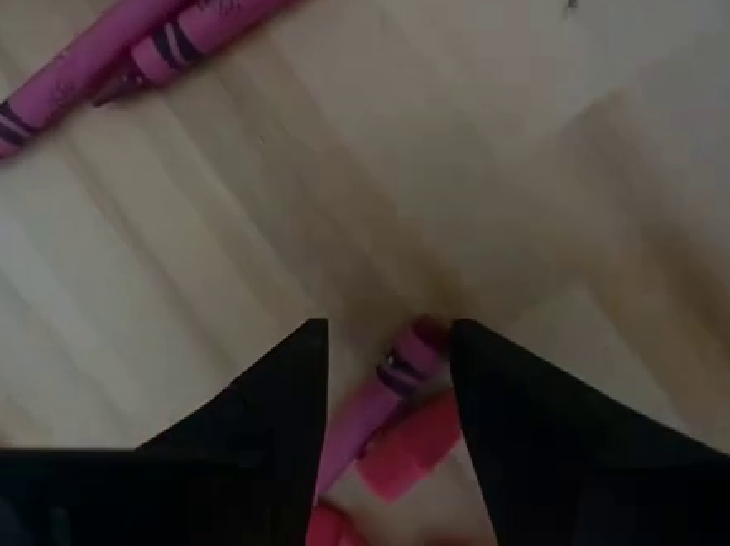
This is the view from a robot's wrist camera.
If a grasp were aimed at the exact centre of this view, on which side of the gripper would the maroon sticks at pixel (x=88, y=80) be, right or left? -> Left
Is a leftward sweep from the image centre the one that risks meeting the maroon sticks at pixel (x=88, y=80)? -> Yes
